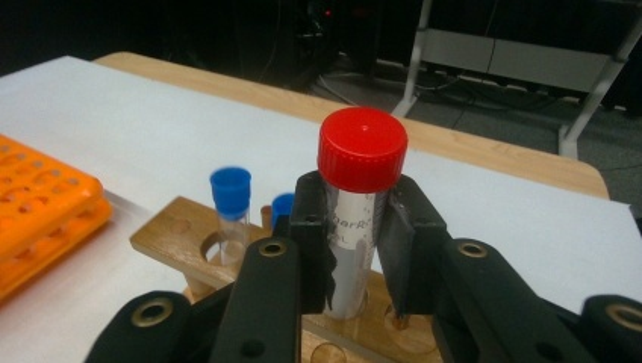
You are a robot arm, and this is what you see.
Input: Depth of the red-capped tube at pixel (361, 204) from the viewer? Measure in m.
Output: 0.071 m
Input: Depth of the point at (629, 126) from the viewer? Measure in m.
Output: 1.621 m
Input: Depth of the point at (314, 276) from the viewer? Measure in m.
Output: 0.077 m
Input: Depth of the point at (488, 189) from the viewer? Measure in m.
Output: 0.319 m
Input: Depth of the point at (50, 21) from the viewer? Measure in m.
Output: 1.067 m
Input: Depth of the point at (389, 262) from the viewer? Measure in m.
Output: 0.084 m
